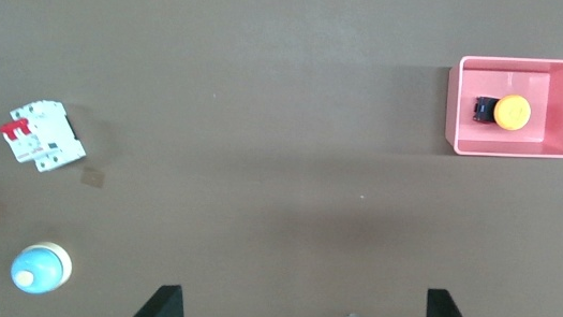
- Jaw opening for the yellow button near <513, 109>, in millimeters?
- Roughly 38 mm
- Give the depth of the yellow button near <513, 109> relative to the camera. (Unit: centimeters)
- Roughly 44.8 cm
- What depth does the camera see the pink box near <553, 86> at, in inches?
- Roughly 20.2 in
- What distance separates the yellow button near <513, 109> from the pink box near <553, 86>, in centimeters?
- Roughly 10.8 cm
